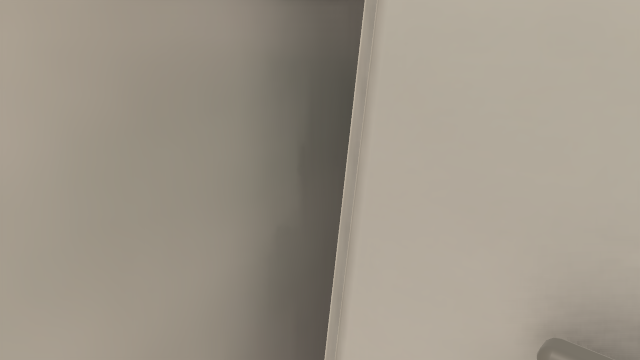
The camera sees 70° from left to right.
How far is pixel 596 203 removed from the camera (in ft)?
0.318

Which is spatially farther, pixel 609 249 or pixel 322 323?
pixel 322 323

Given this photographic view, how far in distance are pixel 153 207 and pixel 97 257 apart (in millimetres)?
34

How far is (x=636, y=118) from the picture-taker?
91 mm

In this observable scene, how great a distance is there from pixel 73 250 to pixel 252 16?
0.148 meters

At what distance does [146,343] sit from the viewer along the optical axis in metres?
0.242

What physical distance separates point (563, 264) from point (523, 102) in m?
0.038

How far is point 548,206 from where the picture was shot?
103 mm

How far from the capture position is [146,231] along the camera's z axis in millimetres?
228

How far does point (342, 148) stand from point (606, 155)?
244 millimetres

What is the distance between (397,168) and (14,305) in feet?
0.558

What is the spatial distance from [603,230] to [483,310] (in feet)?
0.115

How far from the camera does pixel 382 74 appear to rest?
0.422 feet

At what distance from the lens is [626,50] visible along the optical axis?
0.298 feet

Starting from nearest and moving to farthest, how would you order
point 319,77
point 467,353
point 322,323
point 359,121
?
1. point 467,353
2. point 359,121
3. point 319,77
4. point 322,323

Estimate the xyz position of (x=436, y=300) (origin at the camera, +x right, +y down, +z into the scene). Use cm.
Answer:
(3.2, 3.3, 12.4)

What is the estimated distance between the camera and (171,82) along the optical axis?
22.1 cm

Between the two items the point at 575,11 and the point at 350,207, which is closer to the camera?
the point at 575,11

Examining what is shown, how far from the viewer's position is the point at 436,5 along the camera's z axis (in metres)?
0.116

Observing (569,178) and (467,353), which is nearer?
(569,178)

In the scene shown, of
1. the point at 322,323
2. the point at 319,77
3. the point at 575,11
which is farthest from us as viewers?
the point at 322,323

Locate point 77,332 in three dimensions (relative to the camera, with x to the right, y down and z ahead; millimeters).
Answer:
(-113, 71, 212)

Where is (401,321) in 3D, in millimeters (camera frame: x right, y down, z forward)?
(24, 41, 133)
